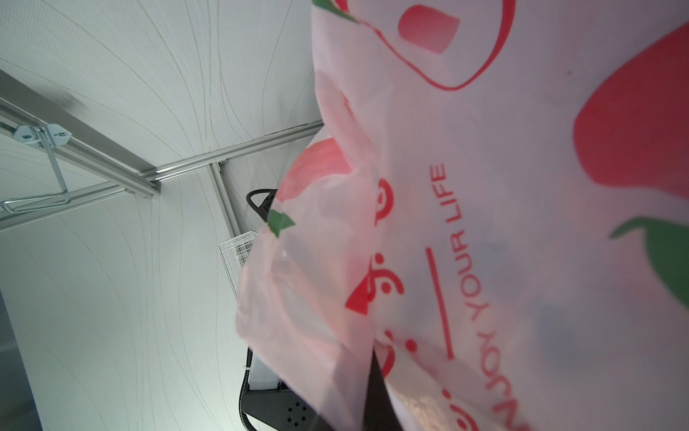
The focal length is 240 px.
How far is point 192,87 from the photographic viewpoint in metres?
0.486

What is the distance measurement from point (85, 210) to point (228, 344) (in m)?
0.514

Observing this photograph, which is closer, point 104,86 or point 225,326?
point 104,86

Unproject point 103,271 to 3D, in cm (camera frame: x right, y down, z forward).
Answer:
(-66.3, 15.4, 63.5)

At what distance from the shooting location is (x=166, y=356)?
62.8 cm

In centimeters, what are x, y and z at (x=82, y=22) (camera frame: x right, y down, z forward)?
(-36.1, -23.1, 31.9)

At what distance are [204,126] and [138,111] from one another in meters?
0.134

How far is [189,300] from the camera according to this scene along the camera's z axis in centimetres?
66.4

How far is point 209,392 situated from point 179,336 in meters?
0.161

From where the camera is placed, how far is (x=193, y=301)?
2.184 ft

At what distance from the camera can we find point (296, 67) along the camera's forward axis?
56.3 centimetres

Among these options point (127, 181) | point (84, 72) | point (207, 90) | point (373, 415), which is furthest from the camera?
point (127, 181)

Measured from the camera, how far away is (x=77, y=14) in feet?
1.020

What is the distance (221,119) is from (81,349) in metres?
0.636

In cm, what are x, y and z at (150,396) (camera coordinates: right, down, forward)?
(-51.5, 44.2, 60.6)

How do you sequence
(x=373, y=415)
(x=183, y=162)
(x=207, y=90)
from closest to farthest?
(x=373, y=415) < (x=207, y=90) < (x=183, y=162)

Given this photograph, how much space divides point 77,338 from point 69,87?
57.4 cm

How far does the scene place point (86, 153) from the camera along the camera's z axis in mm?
469

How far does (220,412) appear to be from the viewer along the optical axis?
630mm

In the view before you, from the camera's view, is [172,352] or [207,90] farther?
[172,352]

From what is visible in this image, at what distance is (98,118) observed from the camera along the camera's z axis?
462 mm

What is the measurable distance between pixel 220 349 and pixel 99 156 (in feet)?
1.687

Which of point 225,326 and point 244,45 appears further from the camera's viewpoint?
point 225,326
